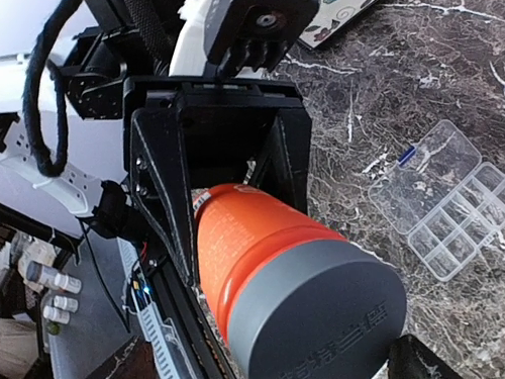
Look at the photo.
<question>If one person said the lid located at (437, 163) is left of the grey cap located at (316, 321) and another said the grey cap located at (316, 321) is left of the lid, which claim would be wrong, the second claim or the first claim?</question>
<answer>The first claim</answer>
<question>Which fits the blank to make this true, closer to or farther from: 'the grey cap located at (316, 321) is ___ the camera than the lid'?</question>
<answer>Closer to</answer>
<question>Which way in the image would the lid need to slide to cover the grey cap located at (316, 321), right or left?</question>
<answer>Left</answer>
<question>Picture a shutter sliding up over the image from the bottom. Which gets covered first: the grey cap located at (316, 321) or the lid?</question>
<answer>The grey cap</answer>
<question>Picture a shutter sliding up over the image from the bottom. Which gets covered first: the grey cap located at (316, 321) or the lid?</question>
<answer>The grey cap</answer>
